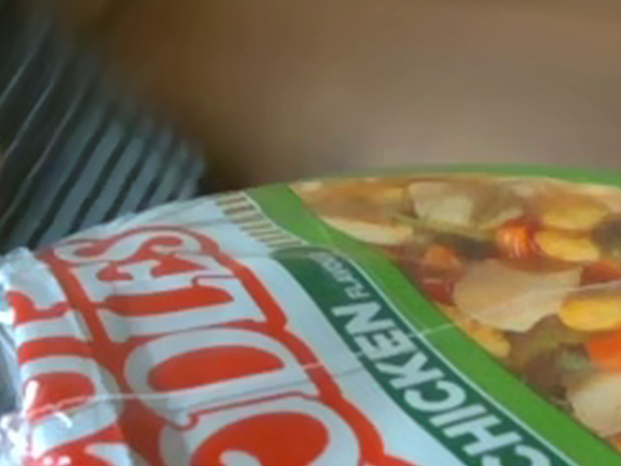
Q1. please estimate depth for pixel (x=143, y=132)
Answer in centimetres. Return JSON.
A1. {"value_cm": 67.1}

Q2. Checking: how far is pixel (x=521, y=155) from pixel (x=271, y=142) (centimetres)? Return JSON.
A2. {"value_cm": 24.2}

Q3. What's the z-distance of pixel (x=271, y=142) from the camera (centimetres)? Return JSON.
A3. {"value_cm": 75.8}

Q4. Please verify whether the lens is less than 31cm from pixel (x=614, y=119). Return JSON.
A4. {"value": false}

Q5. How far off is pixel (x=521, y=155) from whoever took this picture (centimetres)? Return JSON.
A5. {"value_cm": 60.6}

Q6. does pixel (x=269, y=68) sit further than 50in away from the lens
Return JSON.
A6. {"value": false}

